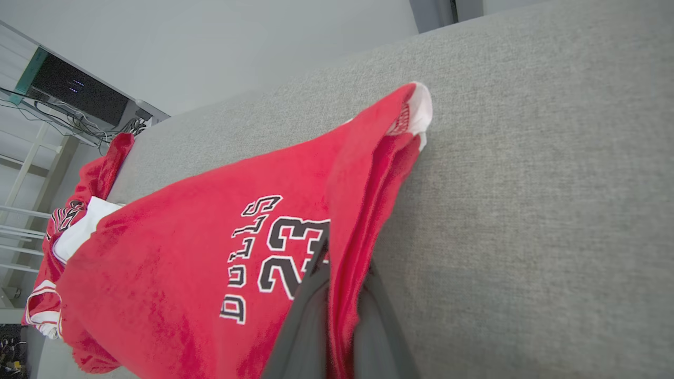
how far away is the spot at column 401, row 78 from the camera in this shot
Reply in plain English.
I'd estimate 7.6 inches.
what is distance of the spot at column 427, row 263 to the camera
Reply in plain English.
Somewhere near 4.8 inches.
What is the distance between the spot at column 583, row 232 and the spot at column 401, row 78, measured point to point? Reply in plain English.
About 5.7 inches, straight-line.
So which is further, the spot at column 503, row 299 or the spot at column 493, row 129? Reply in plain English.
The spot at column 493, row 129 is more distant.
what is distance of the spot at column 69, row 237 to the camera
Reply in plain English.
Estimated at 11.6 inches.
